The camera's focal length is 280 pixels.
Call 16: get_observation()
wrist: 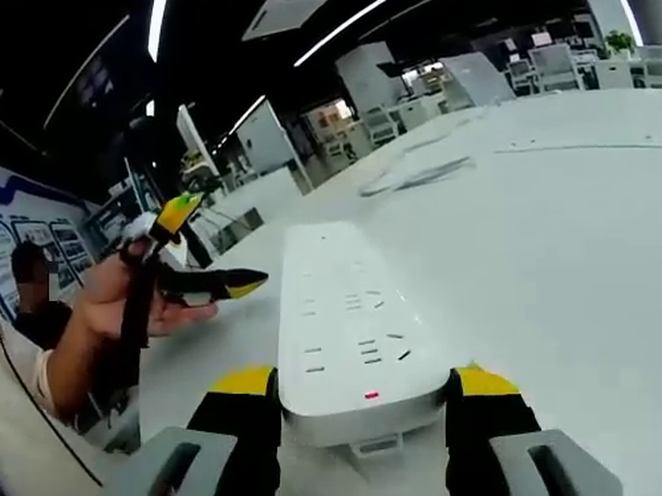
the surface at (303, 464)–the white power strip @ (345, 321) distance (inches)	3
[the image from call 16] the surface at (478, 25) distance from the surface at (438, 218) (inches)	251
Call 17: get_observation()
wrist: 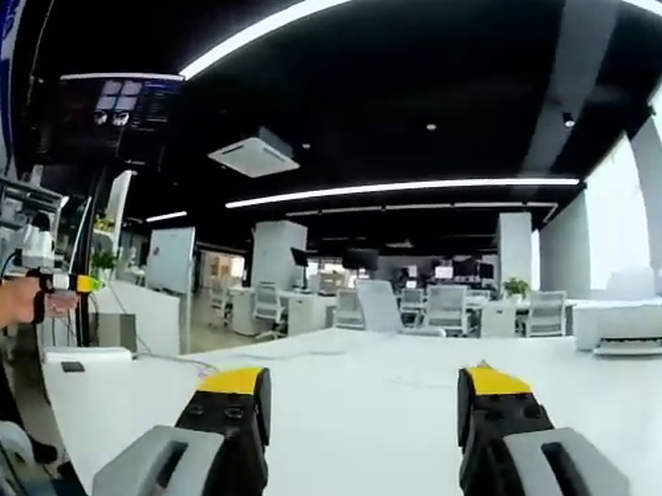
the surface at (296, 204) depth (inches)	203
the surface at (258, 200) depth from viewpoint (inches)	195
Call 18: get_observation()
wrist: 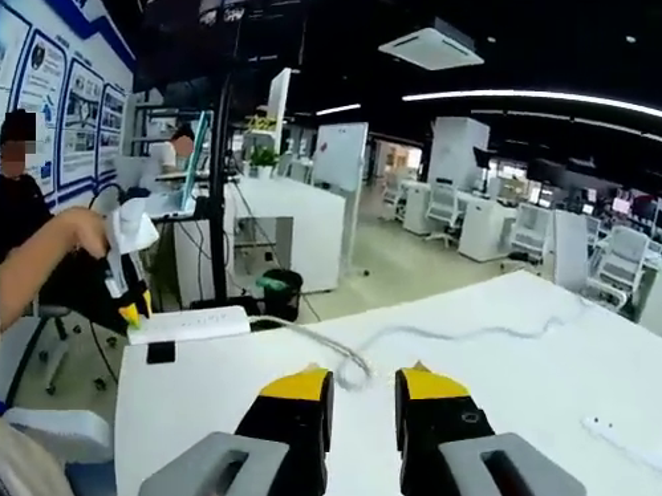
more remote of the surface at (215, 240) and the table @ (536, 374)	surface at (215, 240)
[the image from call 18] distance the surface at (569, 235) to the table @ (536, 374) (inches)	39
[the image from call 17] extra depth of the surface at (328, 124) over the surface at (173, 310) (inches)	45
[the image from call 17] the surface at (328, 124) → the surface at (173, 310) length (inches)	98
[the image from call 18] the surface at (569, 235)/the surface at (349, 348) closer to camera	surface at (349, 348)
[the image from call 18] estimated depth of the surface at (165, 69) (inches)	23
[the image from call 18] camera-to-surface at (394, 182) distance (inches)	187
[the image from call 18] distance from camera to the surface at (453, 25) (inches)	78
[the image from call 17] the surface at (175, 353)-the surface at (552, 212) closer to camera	surface at (175, 353)
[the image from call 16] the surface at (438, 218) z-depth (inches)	11
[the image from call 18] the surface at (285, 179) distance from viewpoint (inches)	117
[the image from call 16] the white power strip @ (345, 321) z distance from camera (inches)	5
